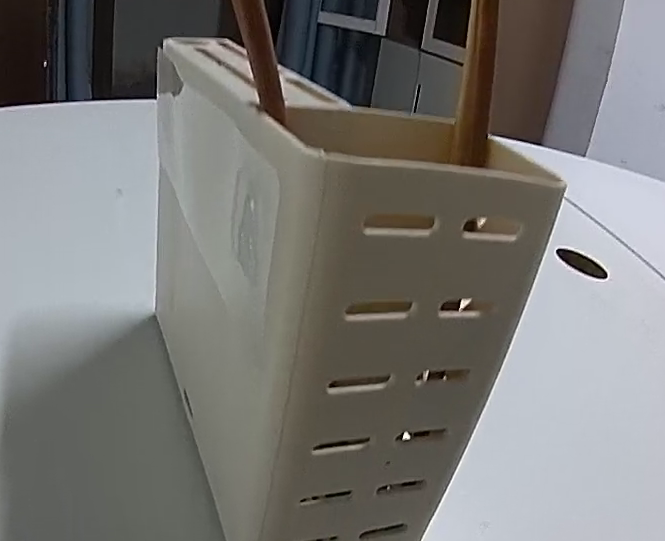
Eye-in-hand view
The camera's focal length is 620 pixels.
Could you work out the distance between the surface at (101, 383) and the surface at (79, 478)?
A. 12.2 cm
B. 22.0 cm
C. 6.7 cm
C. 6.7 cm
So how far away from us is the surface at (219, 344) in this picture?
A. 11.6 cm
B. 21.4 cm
B. 21.4 cm
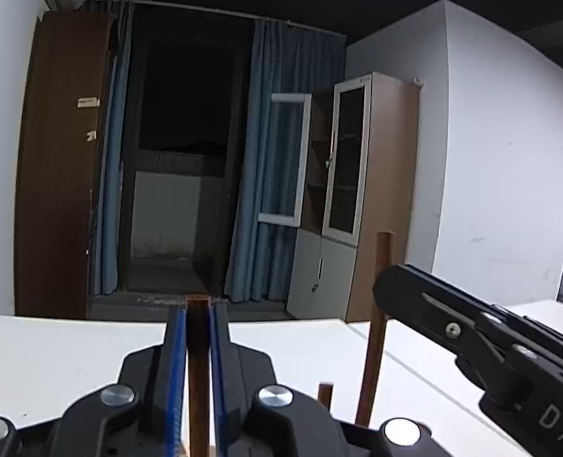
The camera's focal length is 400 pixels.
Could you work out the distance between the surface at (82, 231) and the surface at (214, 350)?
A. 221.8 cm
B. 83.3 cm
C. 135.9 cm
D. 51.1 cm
A. 221.8 cm
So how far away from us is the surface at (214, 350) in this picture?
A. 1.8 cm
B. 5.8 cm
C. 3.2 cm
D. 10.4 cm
D. 10.4 cm
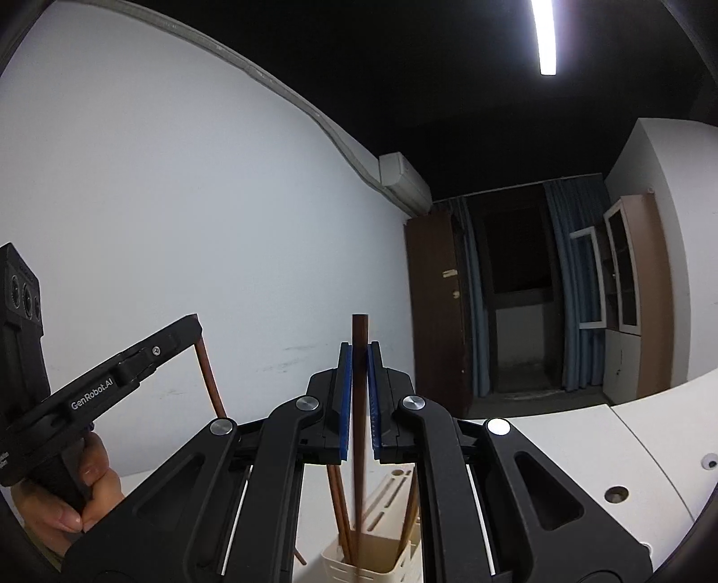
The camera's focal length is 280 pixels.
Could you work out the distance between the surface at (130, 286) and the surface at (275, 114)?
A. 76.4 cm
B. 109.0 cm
B. 109.0 cm
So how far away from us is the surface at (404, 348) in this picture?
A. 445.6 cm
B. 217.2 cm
B. 217.2 cm
